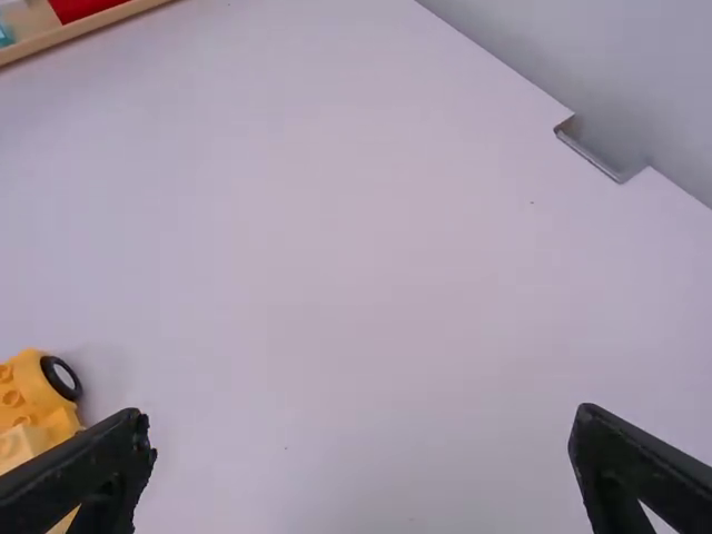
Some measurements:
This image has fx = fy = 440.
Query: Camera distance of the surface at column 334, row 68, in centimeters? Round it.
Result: Approx. 36 cm
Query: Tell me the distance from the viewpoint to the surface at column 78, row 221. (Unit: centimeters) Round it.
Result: Approx. 29 cm
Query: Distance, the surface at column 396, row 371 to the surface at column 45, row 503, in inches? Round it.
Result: Approx. 7 in
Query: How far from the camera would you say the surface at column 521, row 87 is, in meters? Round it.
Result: Approx. 0.35 m
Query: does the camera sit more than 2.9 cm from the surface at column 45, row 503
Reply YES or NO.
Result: YES
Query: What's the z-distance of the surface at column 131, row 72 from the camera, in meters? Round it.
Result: Approx. 0.36 m
